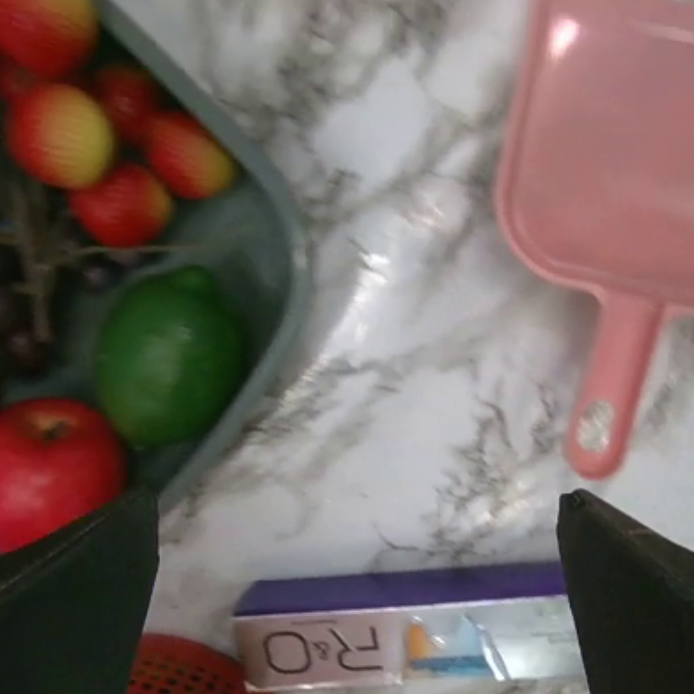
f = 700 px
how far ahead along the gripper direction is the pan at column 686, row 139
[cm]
About 20.5 centimeters.
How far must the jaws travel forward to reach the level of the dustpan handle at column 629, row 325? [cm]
About 14.4 centimeters.
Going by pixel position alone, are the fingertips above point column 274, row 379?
No.
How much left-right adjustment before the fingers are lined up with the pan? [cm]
13.7 centimeters right.
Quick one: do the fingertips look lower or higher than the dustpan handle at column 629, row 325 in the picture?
Lower.
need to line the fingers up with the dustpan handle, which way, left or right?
Right.
